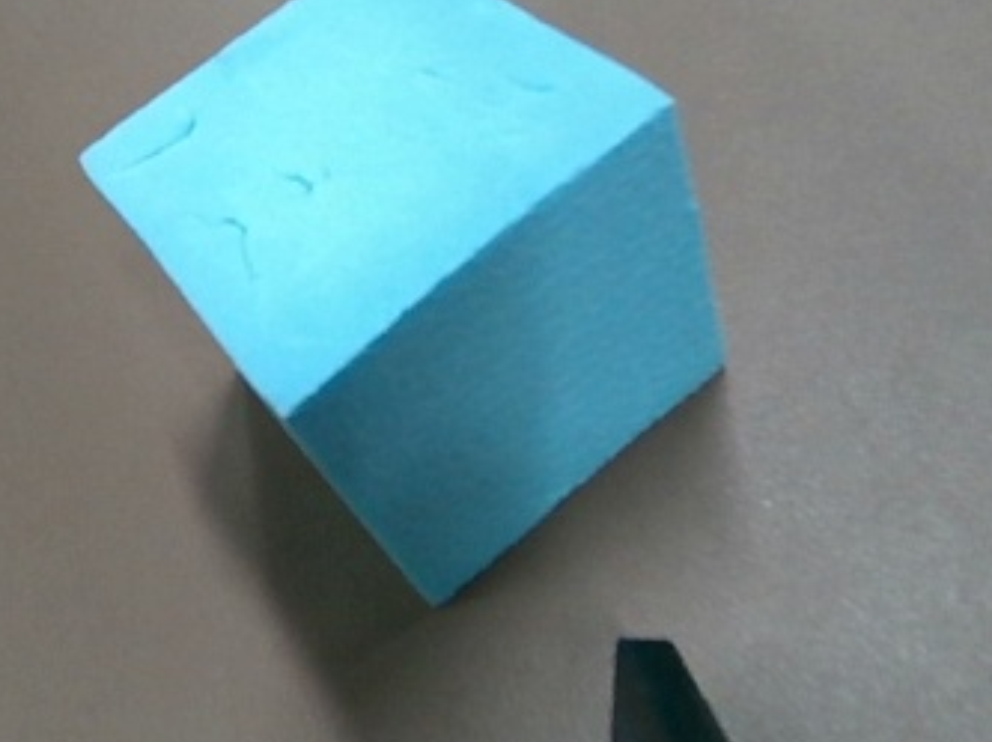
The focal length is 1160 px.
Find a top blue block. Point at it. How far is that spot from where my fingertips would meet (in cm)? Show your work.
Where the fingertips would meet: pixel (286, 663), depth ≈ 16.4 cm
Top blue block: pixel (397, 117), depth ≈ 14.9 cm
Ahead = object depth - fingertip depth = 14.9 - 16.4 = -1.5 cm
Right of the fingertips ≈ 1.5 cm
Down from the fingertips ≈ -7.6 cm
Total distance = √(ahead² + right² + down²) = √((-1.5)² + 1.5² + (-7.6)²) = 7.9 cm
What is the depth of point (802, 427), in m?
0.17
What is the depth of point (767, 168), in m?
0.20
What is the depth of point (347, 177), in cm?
14.5
